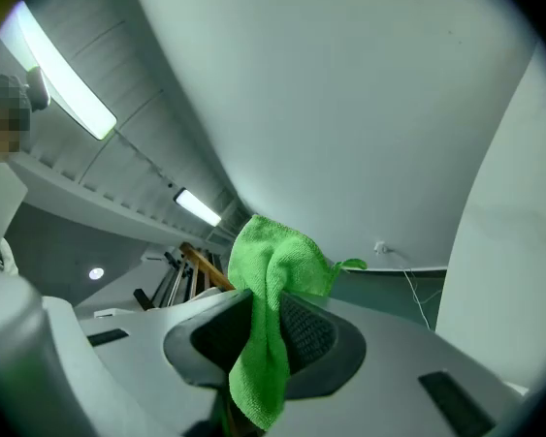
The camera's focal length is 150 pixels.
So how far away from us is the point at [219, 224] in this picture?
Approximately 273.7 cm
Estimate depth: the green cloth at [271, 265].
Approximately 11.6 cm
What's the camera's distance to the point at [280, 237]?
Approximately 13.0 cm
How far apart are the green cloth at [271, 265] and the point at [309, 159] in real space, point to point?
Approximately 70.6 cm
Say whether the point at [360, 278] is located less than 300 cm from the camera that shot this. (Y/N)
Y
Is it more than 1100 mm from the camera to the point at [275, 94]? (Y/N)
N
